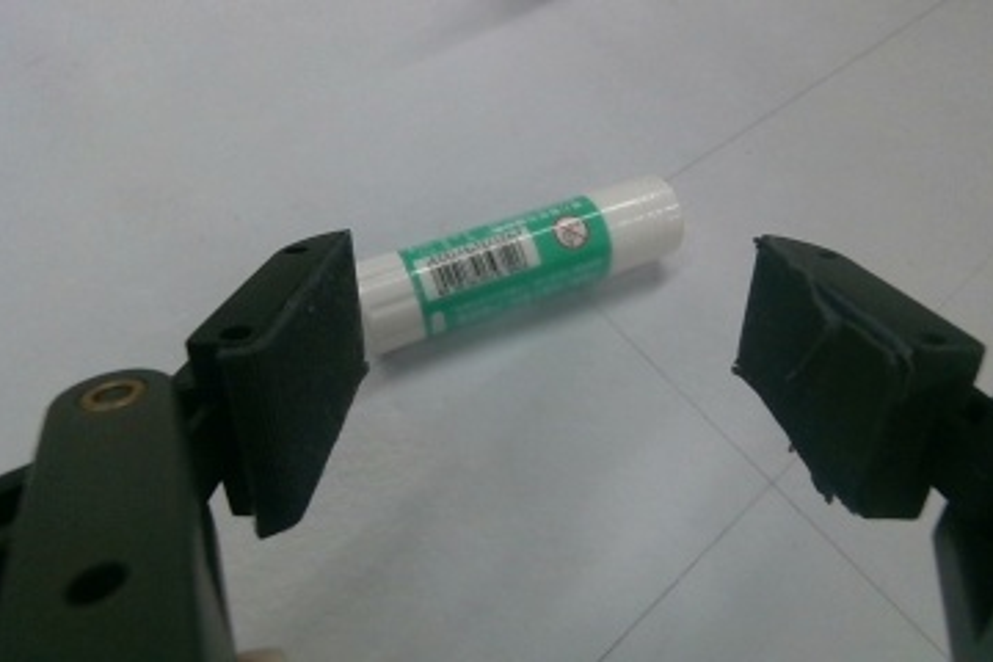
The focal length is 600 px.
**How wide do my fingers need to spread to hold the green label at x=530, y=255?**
around 0.023 m

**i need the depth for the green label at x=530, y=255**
around 0.162 m

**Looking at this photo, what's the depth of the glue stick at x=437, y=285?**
around 0.155 m

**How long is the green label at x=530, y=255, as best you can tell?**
around 0.055 m

